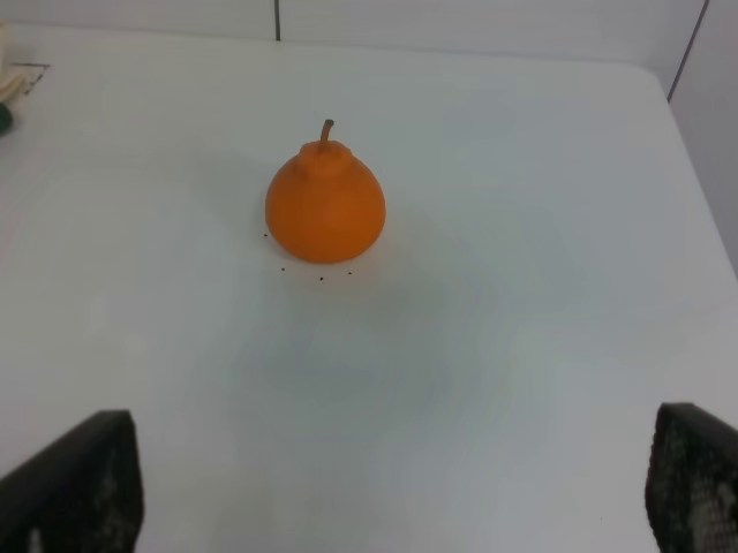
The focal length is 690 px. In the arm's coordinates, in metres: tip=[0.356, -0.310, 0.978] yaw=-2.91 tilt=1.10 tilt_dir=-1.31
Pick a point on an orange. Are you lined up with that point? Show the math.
Orange: pixel (325, 211)
Spot straight below the gripper: below the picture
Offset right in the picture ≈ -0.038 m
Offset up in the picture ≈ 0.257 m
Picture right, in the arm's axes = (cos(yaw), sin(yaw)) = (cos(-2.91), sin(-2.91)) = (-0.973, -0.230)
Picture up, in the arm's axes = (-sin(yaw), cos(yaw)) = (0.230, -0.973)
Move = offset right × picture right + offset up × picture up = -0.038 × (-0.973, -0.230) + 0.257 × (0.230, -0.973) = (0.096, -0.241) m
New position = tip + move = (0.356, -0.310) + (0.096, -0.241) = (0.452, -0.551) m
Distance to move = √(0.096² + (-0.241)²) = 0.259 m
Lined up (within 0.02 m)? 0.259 ≥ 0.02, so no
